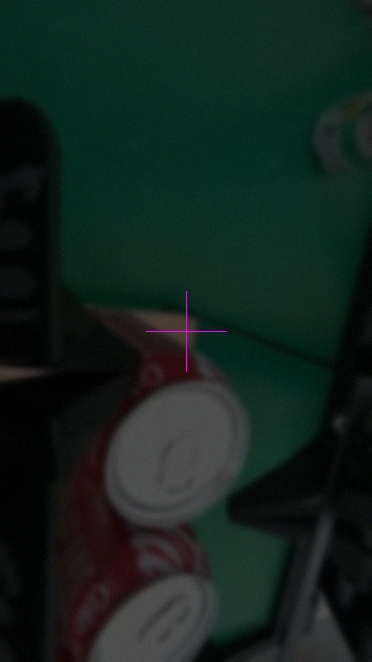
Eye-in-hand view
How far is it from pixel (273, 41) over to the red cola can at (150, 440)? about 32.2 cm
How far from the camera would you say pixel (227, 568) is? about 40.2 cm
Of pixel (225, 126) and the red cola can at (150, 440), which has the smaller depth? the red cola can at (150, 440)
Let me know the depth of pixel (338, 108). about 27.9 cm
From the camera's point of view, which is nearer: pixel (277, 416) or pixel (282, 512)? pixel (282, 512)
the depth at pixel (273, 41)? about 26.7 cm
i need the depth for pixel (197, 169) about 26.5 cm
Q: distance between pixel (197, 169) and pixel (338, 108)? about 13.4 cm
